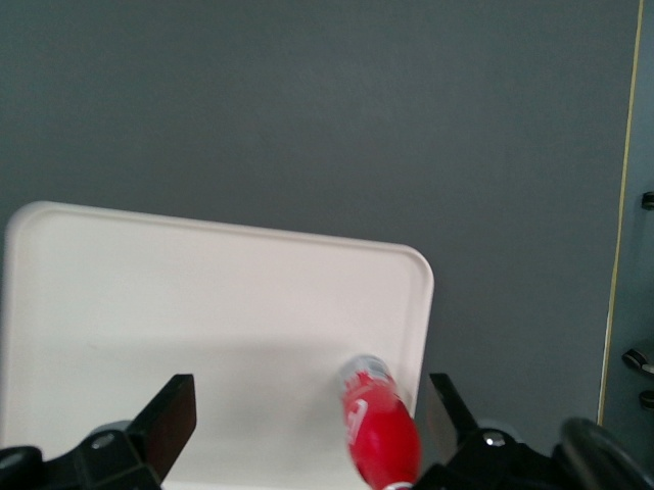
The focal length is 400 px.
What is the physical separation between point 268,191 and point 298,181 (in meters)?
0.03

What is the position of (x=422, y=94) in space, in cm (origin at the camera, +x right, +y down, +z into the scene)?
(8.0, -13.3, 34.5)

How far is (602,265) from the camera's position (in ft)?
1.23

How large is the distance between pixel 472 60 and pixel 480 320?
236 mm

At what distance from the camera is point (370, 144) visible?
345mm

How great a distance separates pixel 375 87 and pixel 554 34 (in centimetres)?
17.2

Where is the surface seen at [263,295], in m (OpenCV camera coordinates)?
(-0.060, 0.044, 0.347)

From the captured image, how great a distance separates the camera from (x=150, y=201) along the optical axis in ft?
1.09

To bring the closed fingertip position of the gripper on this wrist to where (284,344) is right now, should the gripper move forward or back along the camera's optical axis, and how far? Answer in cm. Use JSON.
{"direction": "forward", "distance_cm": 19.7}

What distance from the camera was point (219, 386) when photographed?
350 mm

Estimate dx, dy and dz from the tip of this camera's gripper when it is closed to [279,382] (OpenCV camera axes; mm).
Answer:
(-37, 70, 199)

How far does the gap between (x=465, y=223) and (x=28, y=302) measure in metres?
0.39

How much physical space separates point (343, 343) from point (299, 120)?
0.20 metres

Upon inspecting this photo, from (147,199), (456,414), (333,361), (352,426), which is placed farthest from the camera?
(333,361)

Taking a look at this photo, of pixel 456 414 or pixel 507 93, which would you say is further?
pixel 507 93

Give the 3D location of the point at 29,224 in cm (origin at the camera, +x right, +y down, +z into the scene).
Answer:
(-25.1, -1.8, 32.4)

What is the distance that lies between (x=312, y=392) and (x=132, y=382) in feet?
0.52

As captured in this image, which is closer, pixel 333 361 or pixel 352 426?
pixel 352 426

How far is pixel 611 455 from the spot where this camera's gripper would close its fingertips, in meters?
0.15

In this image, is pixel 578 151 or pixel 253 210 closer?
pixel 253 210

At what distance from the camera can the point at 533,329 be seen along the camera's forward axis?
1.226 ft

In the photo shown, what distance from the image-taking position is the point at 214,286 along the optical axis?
342 millimetres

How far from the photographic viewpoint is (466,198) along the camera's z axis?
0.36 metres

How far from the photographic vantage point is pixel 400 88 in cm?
34.3

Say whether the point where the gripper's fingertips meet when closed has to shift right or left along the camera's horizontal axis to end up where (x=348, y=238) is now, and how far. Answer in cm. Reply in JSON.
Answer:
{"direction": "right", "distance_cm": 2.5}

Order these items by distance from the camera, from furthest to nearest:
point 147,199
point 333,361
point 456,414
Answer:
point 333,361
point 147,199
point 456,414

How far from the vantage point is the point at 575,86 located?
35.9 cm
